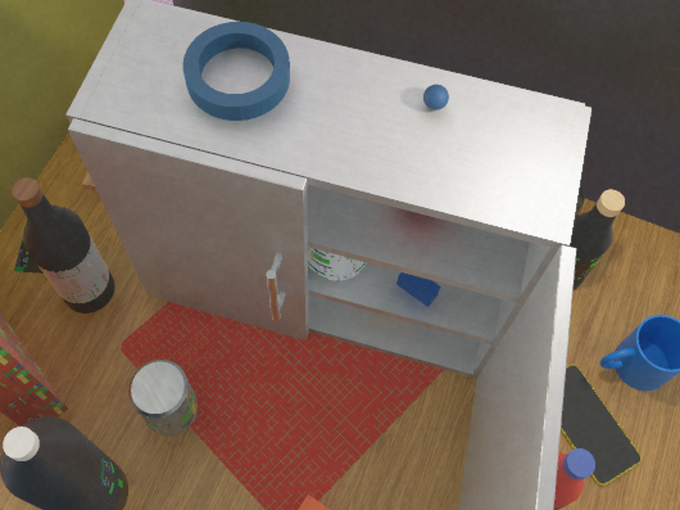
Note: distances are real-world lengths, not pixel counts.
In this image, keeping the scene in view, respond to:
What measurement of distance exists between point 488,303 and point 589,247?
0.550ft

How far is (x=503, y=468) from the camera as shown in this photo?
0.82m

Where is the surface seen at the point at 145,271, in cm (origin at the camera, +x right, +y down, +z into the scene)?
(-26.3, 2.2, 109.7)

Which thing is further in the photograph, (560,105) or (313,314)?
(313,314)

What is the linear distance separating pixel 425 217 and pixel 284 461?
40.2cm

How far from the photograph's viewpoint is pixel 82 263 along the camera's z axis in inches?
41.57

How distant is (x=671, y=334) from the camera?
113.4 centimetres

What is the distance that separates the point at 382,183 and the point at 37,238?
1.524ft

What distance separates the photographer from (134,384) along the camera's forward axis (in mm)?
1025

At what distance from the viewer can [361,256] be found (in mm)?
899

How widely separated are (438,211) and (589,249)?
402 mm

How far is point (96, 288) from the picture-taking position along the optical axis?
3.707ft

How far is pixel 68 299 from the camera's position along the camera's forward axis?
3.727 ft

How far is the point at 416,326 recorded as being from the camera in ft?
3.84

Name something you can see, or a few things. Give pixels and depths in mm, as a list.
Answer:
- bottle (594, 233): 1064 mm
- mug (658, 347): 1180 mm
- ball (435, 96): 789 mm

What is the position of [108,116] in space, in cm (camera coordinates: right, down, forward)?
(-23.0, -13.7, 79.6)
